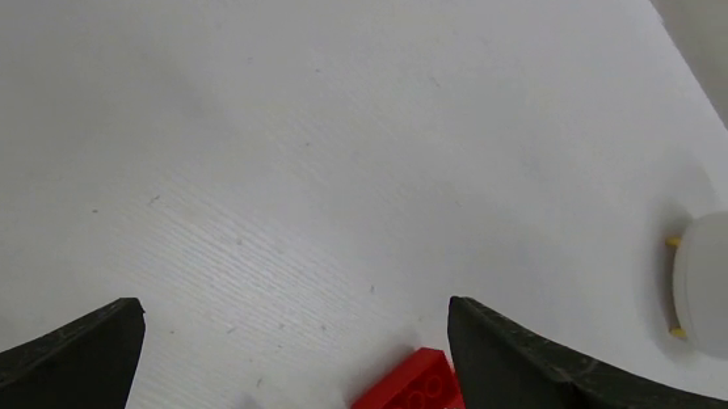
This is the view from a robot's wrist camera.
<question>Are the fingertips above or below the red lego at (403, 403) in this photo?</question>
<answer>In the photo, the fingertips are above the red lego at (403, 403).</answer>
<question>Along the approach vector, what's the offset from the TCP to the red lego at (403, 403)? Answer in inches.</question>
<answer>That'd be 1.4 in.</answer>
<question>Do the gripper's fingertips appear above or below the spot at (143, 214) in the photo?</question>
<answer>In the photo, the gripper's fingertips are below the spot at (143, 214).</answer>
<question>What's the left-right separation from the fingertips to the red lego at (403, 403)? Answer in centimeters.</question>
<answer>Estimate: 5.8 cm to the right.</answer>
